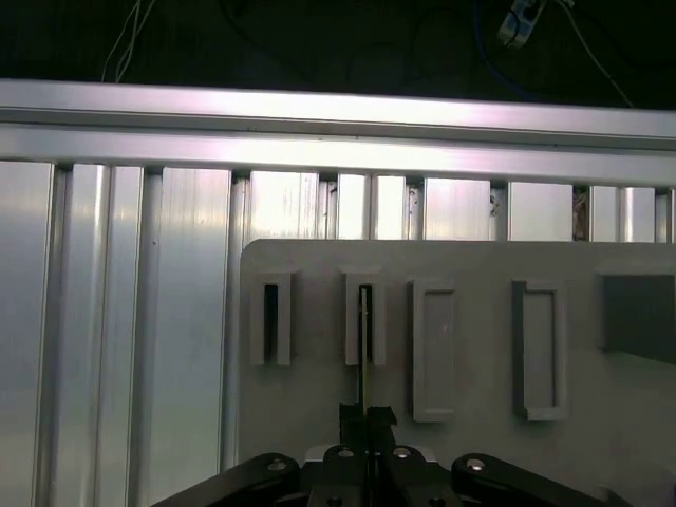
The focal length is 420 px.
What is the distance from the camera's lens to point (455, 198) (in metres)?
0.194

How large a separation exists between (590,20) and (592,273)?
1209 mm

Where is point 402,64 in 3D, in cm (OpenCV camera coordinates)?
(16.7, -48.9, 104.5)

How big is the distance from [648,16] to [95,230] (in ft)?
4.657

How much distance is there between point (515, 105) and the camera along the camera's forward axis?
0.642 feet

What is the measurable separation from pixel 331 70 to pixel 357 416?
1033 mm

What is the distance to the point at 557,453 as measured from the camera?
0.596 feet

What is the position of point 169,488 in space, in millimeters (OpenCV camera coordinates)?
(-73, 101, 182)

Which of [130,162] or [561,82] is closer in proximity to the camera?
[130,162]

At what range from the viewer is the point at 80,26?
40.54 inches

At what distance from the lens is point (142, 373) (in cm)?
18.6

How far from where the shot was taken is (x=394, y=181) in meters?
0.194

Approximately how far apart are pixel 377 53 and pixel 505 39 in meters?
0.328

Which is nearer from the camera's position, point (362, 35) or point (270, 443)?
point (270, 443)

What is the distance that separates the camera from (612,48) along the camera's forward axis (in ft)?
3.506

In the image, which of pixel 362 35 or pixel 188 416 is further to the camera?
pixel 362 35

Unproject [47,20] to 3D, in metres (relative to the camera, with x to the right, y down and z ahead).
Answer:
(-0.719, -0.595, 1.030)

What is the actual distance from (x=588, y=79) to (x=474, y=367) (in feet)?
3.858

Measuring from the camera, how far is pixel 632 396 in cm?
18.4

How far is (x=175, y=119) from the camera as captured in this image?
7.47 inches

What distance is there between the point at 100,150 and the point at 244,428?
13.9cm
